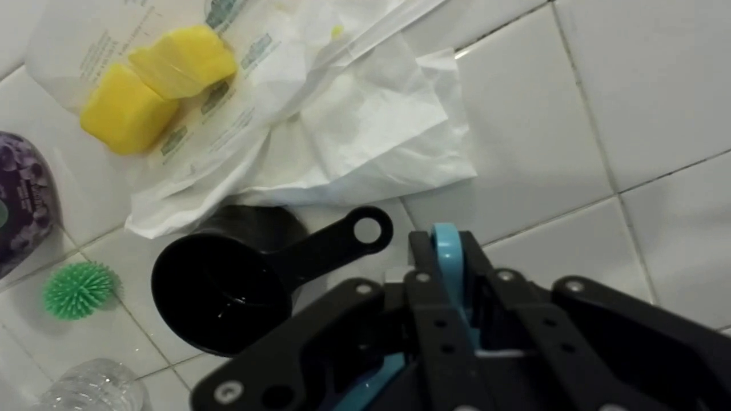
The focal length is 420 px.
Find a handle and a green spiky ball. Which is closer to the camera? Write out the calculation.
Handle: at (331, 249), depth: about 20.4 cm
Green spiky ball: at (80, 286), depth: about 27.9 cm
Comparison: 20.4 < 27.9
Closer to the camera: handle
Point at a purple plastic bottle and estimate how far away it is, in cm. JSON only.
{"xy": [26, 187], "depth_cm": 26.0}
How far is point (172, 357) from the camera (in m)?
0.325
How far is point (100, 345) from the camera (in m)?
0.330
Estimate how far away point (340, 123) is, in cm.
22.9
